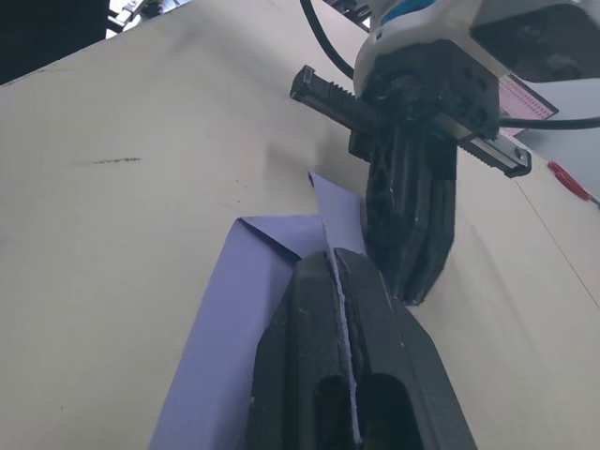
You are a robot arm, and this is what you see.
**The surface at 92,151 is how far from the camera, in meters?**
~0.115 m

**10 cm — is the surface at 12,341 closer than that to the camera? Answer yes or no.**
yes

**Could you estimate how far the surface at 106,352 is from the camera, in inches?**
~3.2 in

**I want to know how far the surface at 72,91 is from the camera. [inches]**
~5.0 in

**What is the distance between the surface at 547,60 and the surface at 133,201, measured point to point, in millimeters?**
~155 mm

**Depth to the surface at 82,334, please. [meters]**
~0.082 m

